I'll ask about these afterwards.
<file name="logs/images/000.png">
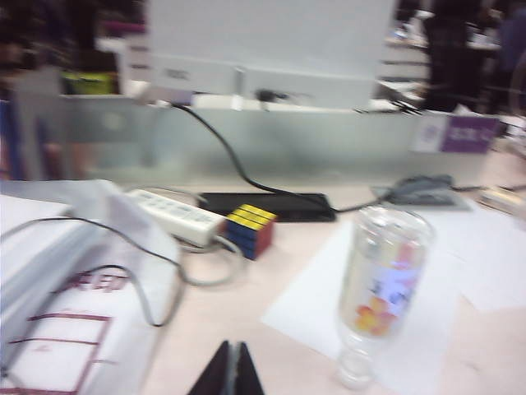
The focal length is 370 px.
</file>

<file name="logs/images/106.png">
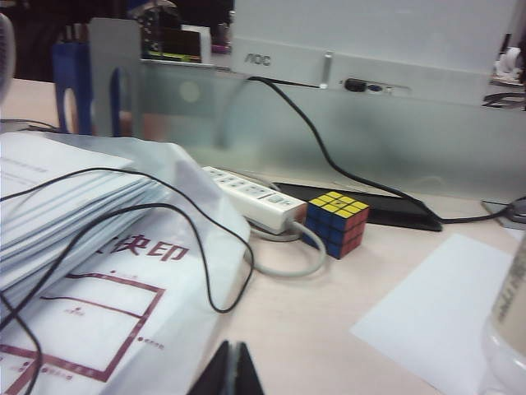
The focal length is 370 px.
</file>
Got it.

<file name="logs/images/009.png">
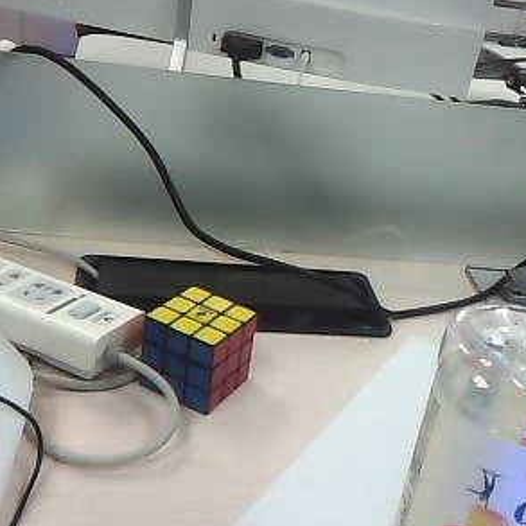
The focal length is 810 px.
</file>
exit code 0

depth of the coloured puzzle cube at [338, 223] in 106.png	441 mm
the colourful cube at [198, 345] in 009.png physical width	73 mm
